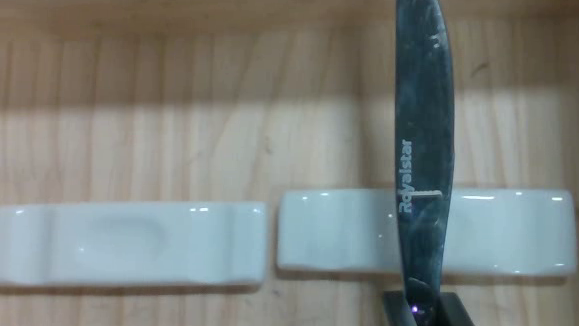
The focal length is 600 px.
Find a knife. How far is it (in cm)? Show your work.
Pixel: (419, 147)
Opposite edges: (395, 166), (453, 166)
Apparent span = 453 - 395 = 58 px
Physical span ≈ 1.7 cm
Depth = focal length · physical span / apparent span = 600 · 1.7 / 58 = 17.6 cm
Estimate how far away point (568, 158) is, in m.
0.245
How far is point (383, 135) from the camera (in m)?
0.254
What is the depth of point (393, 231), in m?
0.237
